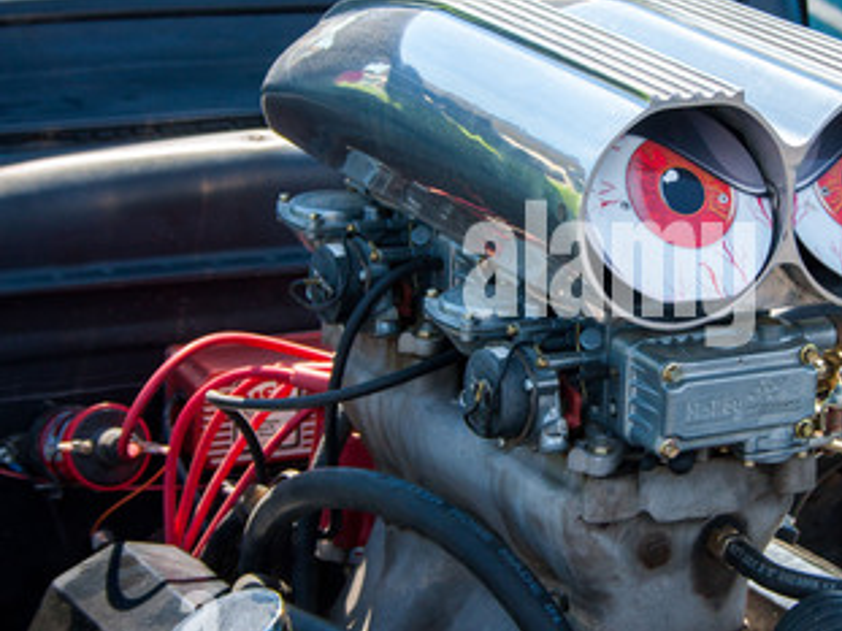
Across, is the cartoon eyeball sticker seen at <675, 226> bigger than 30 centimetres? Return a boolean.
false
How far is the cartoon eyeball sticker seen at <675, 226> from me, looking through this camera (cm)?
Around 140.4 centimetres.
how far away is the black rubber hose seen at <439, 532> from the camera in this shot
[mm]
Approximately 1528 millimetres.
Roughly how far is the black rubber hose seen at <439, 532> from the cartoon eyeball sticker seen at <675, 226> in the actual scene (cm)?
Roughly 29.9 centimetres.
